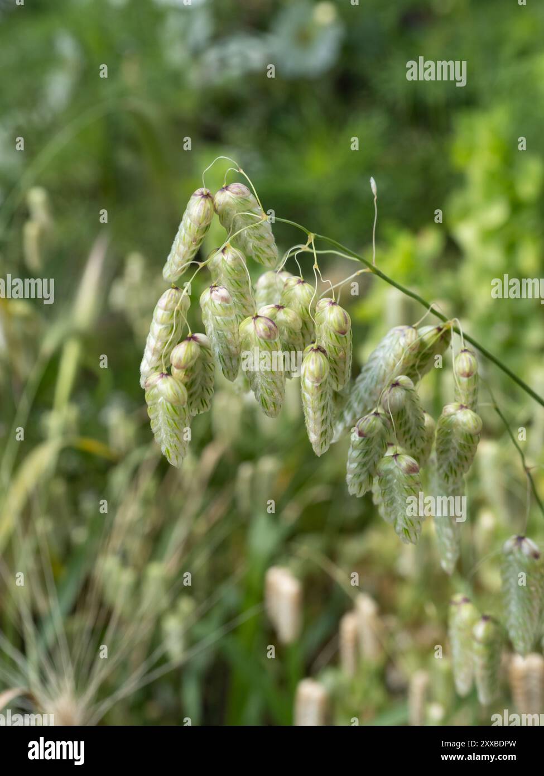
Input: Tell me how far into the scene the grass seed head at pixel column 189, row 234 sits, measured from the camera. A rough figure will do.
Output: about 192 mm
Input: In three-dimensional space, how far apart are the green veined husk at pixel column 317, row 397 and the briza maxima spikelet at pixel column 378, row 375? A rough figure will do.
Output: about 23 mm
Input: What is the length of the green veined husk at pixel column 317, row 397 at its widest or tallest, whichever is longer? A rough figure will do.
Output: about 18 mm
